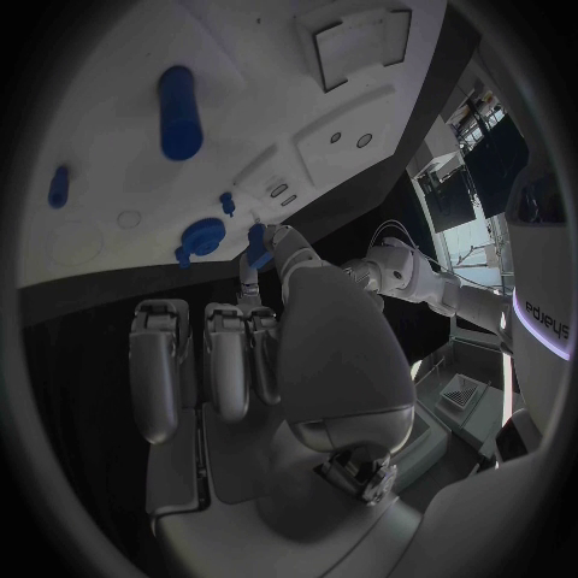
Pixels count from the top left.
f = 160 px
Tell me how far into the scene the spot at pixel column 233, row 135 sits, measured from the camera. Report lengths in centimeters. approximately 10.1 cm
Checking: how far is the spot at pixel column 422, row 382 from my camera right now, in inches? approximately 80.0 in
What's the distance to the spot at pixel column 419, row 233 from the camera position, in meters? approximately 1.029 m
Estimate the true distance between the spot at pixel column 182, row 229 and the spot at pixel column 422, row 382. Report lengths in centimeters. approximately 340.7 cm
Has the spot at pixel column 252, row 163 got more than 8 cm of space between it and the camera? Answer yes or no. yes
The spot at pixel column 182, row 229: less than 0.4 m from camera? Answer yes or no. yes
